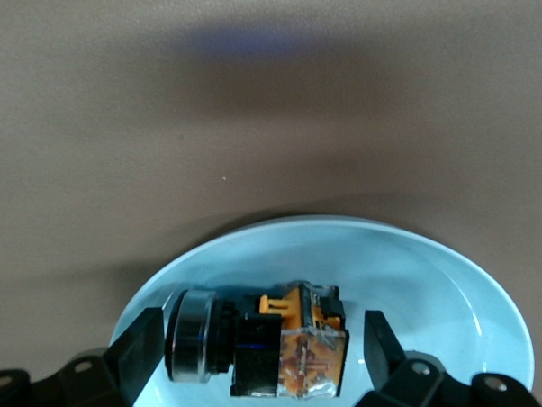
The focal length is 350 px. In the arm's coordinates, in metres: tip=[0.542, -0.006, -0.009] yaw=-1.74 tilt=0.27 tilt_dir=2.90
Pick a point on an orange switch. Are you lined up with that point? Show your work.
Orange switch: pixel (270, 344)
Going straight down, the gripper lands at: (267, 319)
Offset right in the image ≈ 0.003 m
Offset up in the image ≈ 0.016 m (as if seen from straight overhead; perspective puts the point's pixel below the landing spot)
Image right, in the arm's axes = (cos(yaw), sin(yaw)) = (cos(-1.74), sin(-1.74)) = (-0.168, -0.986)
Image up, in the arm's axes = (-sin(yaw), cos(yaw)) = (0.986, -0.168)
Move = offset right * image right + offset up * image up = 0.003 * (-0.168, -0.986) + 0.016 * (0.986, -0.168) = (0.015, -0.006) m
New position = tip + move = (0.542, -0.006) + (0.015, -0.006) = (0.557, -0.012) m
Distance to move = sqrt(0.015^2 + (-0.006)^2) = 0.016 m
Lined up (within 0.02 m)? 0.016 < 0.02, so yes
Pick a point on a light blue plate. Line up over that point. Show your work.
Light blue plate: pixel (432, 282)
Going straight down, the gripper lands at: (267, 319)
Offset right in the image ≈ 0.072 m
Offset up in the image ≈ 0.024 m
Image right, in the arm's axes = (cos(yaw), sin(yaw)) = (cos(-1.74), sin(-1.74)) = (-0.168, -0.986)
Image up, in the arm's axes = (-sin(yaw), cos(yaw)) = (0.986, -0.168)
Move = offset right * image right + offset up * image up = 0.072 * (-0.168, -0.986) + 0.024 * (0.986, -0.168) = (0.012, -0.075) m
New position = tip + move = (0.542, -0.006) + (0.012, -0.075) = (0.554, -0.081) m
Distance to move = sqrt(0.012^2 + (-0.075)^2) = 0.076 m
Already lined up (within 0.02 m)? 0.076 >= 0.02, so no
